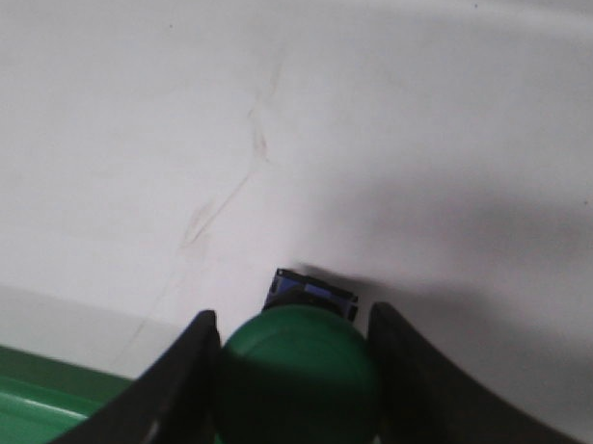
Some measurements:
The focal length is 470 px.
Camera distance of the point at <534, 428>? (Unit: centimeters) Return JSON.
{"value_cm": 6.6}
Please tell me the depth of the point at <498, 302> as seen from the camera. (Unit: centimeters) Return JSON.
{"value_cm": 18.0}
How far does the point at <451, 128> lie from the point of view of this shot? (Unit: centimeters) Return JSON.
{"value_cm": 18.3}
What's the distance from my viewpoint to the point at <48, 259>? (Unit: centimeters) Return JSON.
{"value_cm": 19.7}
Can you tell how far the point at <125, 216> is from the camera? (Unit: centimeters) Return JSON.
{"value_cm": 19.5}
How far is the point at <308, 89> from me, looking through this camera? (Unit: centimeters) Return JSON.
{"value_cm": 18.9}
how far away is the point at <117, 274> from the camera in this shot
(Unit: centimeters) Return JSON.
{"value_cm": 19.4}
